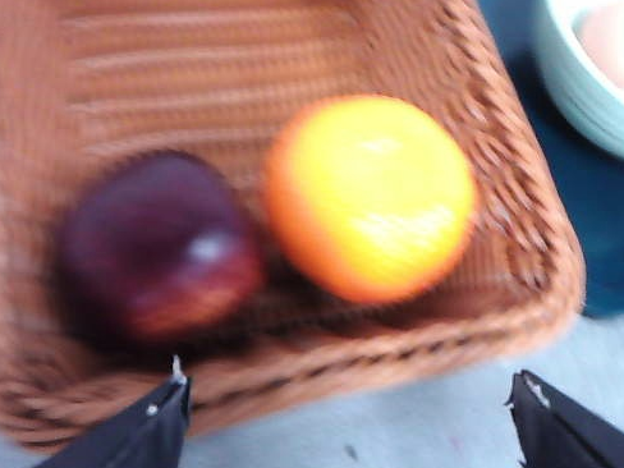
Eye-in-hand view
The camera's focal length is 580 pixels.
The distance separating the basket seen at column 495, row 201 and the spot at column 359, row 422 is roughly 10 cm.
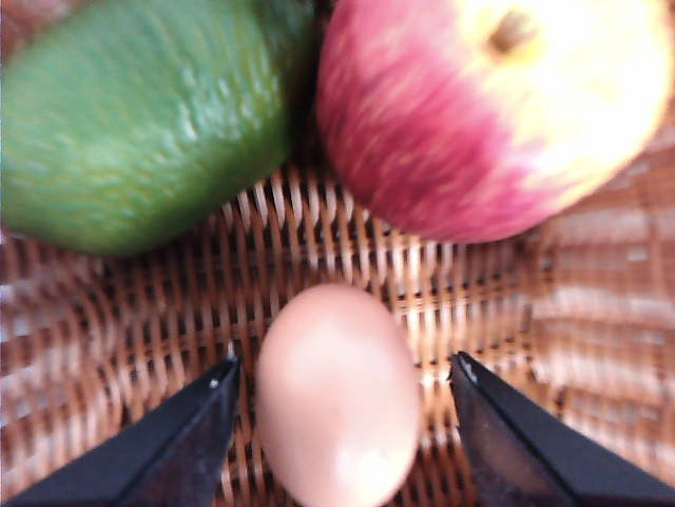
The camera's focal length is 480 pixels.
The distance separating the spot at column 634, row 287 and the pale egg seen at column 338, row 397 is roughly 8 cm.
